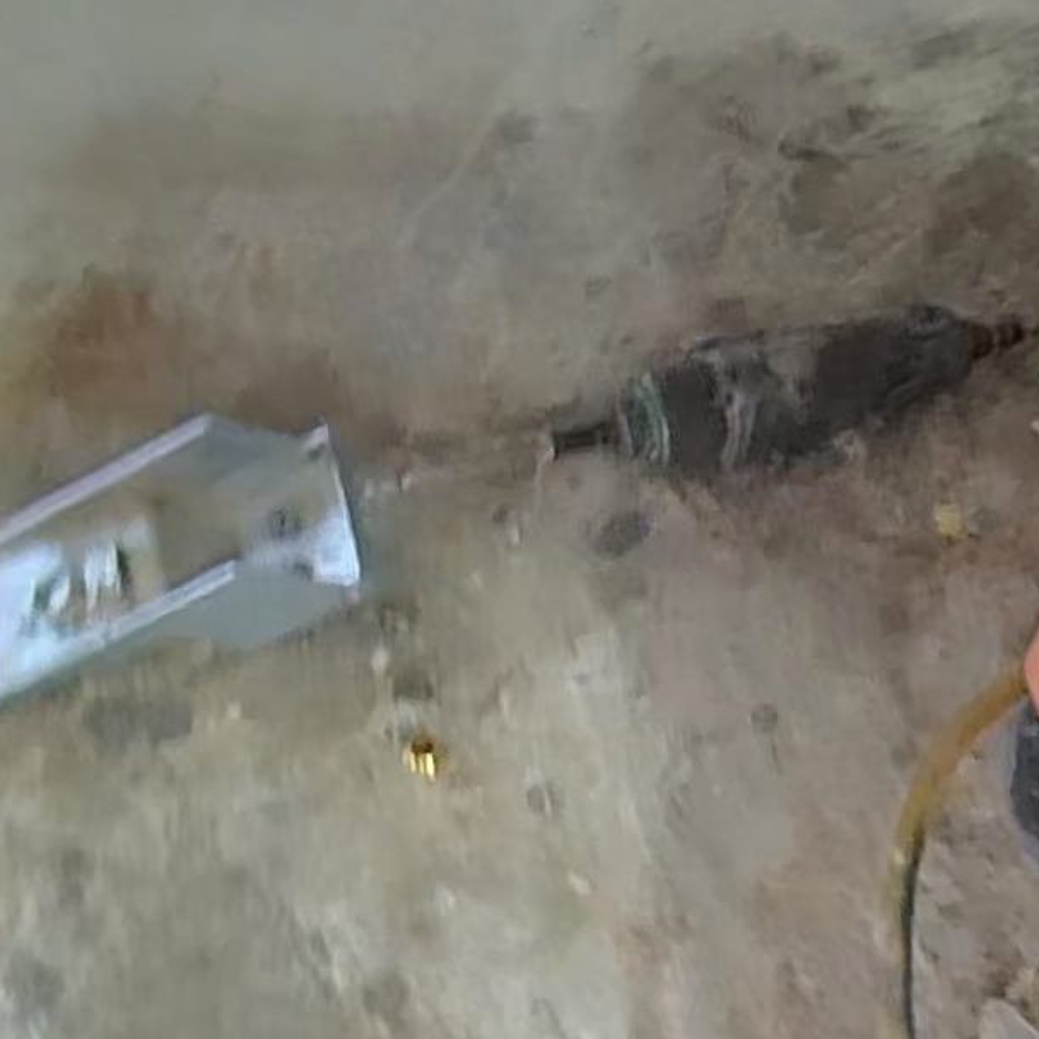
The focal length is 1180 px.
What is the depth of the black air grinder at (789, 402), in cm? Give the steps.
Opposite edges: (552, 431), (1003, 351)
Actual span ≈ 20.8 cm
Span in pixels = √((1003 − 552)² + (431 − 351)²) = 458 px
Distance from the camera = focal length × actual span / span in pixels = 1180 × 20.8 / 458 = 53.6 cm
